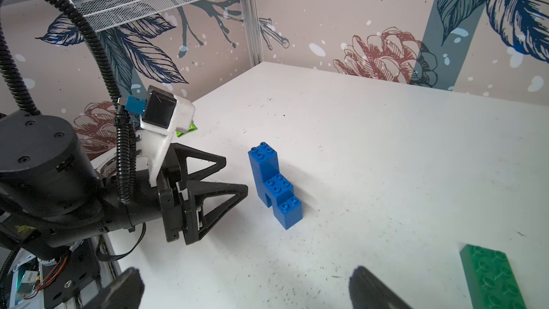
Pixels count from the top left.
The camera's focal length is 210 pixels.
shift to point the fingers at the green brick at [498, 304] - Right: 24.0 cm; down: 12.0 cm.
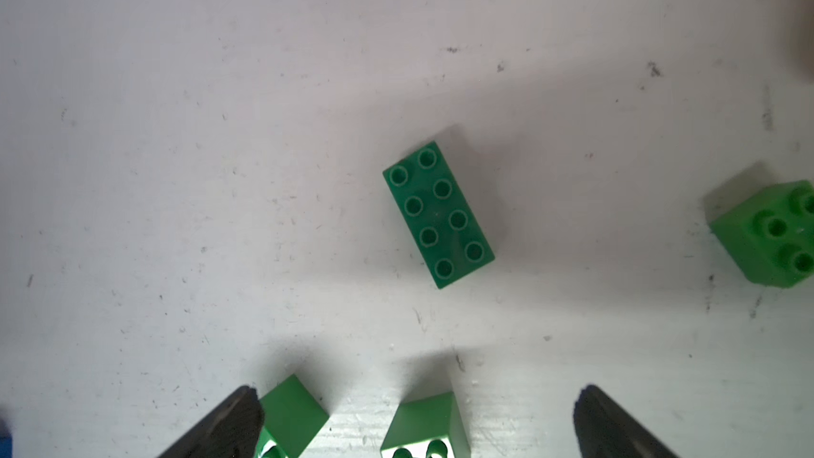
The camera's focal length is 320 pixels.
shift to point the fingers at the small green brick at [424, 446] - Right: 0.2 cm; down: 5.4 cm.
